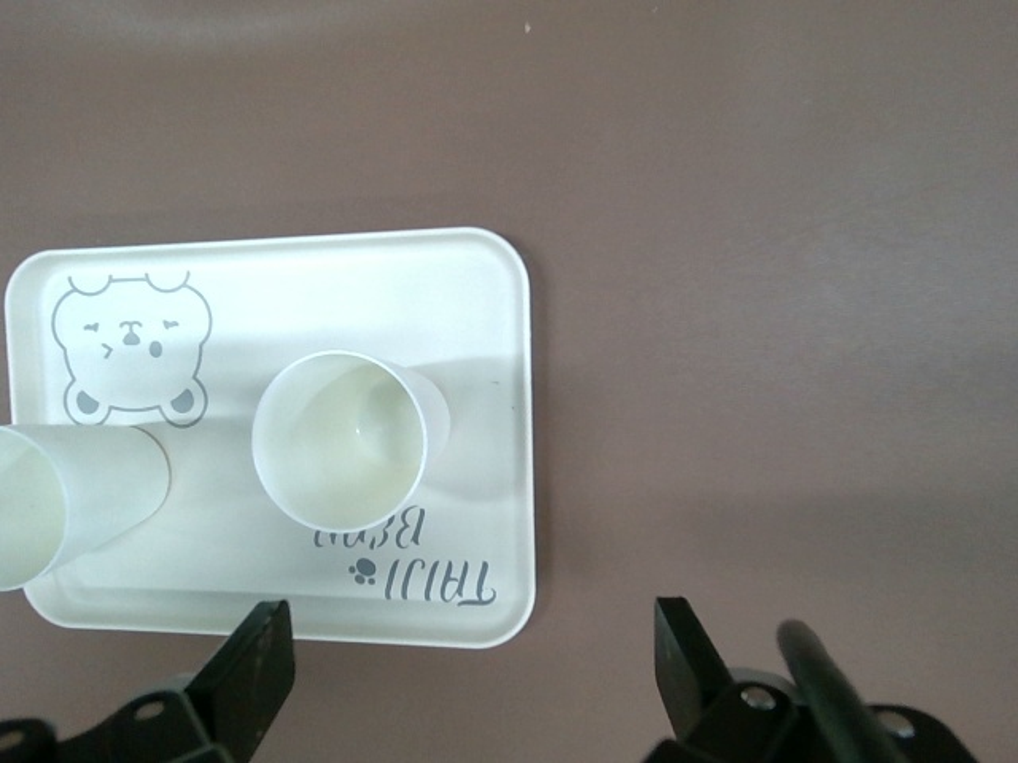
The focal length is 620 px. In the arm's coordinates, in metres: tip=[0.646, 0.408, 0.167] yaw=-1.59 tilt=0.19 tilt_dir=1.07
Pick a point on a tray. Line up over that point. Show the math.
Tray: at (476, 302)
Where the gripper would land: (542, 486)
Error right in the image ≈ -0.033 m
Error up in the image ≈ 0.097 m
Image right, in the arm's axes = (cos(yaw), sin(yaw)) = (cos(-1.59), sin(-1.59)) = (-0.019, -1.000)
Image up, in the arm's axes = (-sin(yaw), cos(yaw)) = (1.000, -0.019)
Move = error right * image right + error up * image up = -0.033 * (-0.019, -1.000) + 0.097 * (1.000, -0.019) = (0.098, 0.031) m
Goal = tip + move = (0.646, 0.408) + (0.098, 0.031) = (0.744, 0.439) m
Length of the move = sqrt(0.098^2 + 0.031^2) = 0.103 m
Lined up before moving (within 0.02 m)? 0.103 >= 0.02, so no
